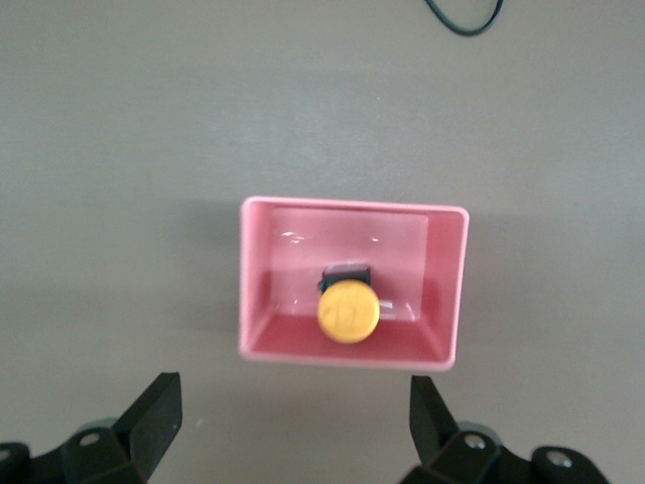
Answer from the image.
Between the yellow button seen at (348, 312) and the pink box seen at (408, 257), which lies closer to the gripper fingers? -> The yellow button
